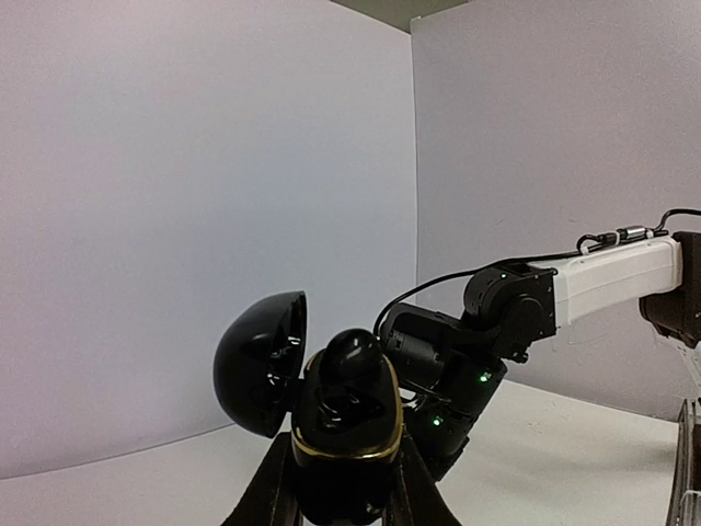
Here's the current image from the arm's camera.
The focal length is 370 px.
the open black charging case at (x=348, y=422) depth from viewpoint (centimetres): 7.4
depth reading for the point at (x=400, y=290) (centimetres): 99.0
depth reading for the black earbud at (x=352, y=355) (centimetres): 8.4
